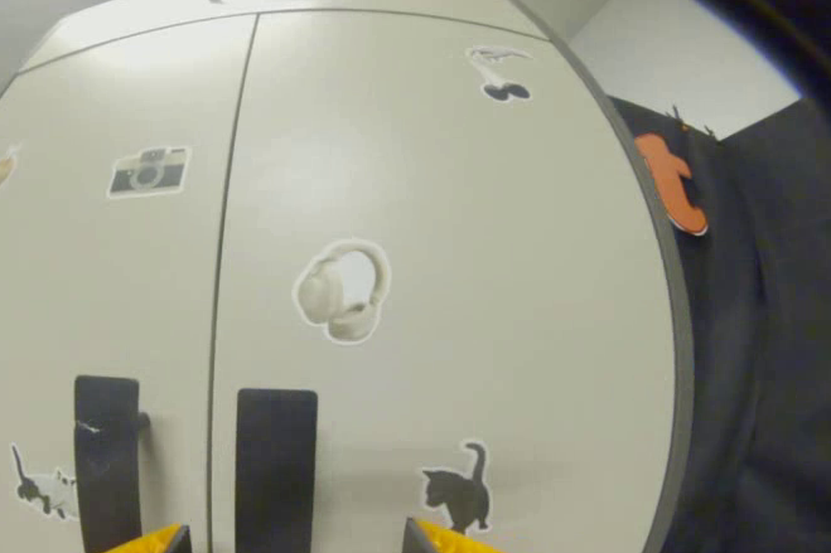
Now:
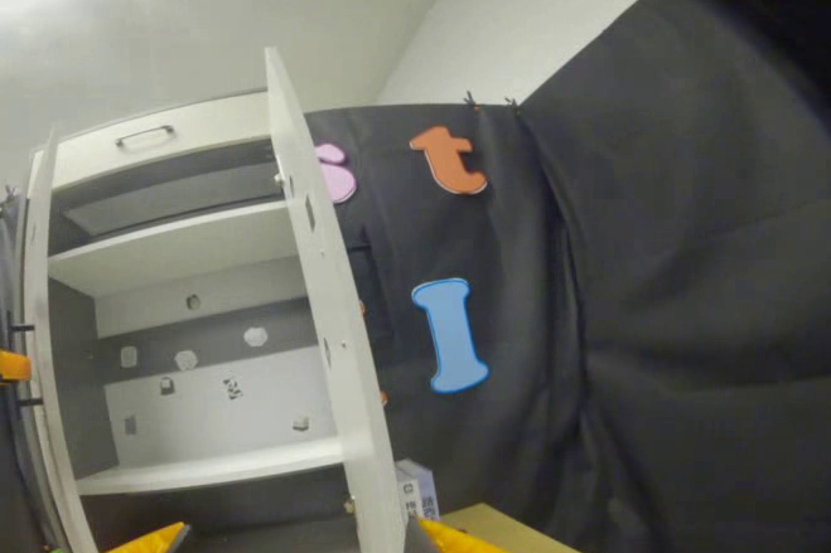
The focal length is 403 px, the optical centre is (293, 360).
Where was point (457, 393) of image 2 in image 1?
hidden
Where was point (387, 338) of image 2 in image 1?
hidden
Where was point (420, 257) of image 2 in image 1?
hidden
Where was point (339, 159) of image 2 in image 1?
hidden
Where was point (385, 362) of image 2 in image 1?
hidden
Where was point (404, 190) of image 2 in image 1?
hidden
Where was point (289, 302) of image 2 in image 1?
hidden
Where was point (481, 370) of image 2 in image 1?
hidden
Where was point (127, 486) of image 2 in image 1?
out of view
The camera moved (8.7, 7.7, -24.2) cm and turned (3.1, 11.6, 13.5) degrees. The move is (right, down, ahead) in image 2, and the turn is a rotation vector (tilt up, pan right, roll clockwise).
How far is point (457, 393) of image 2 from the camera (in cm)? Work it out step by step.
In image 1: hidden, so can't triangulate
Estimated depth ≈ 73.5 cm
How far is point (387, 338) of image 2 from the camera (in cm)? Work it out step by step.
In image 1: hidden, so can't triangulate
Estimated depth ≈ 72.9 cm
